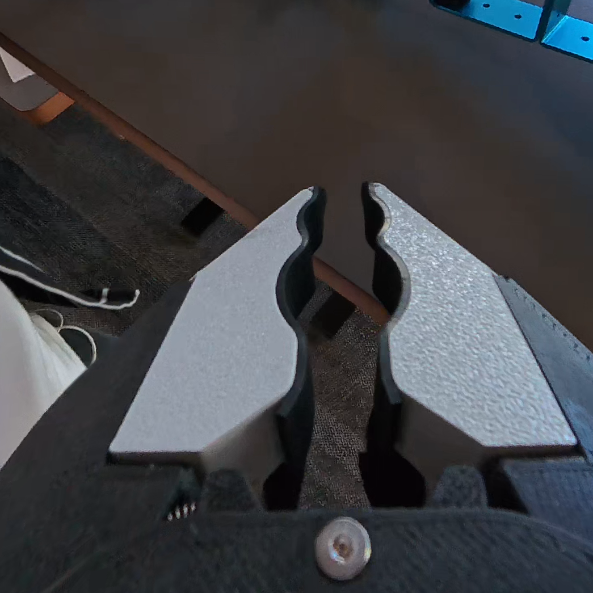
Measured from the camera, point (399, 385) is 7.4 centimetres away.
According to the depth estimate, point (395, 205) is 11.6 centimetres from the camera.
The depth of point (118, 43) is 24.4 centimetres.
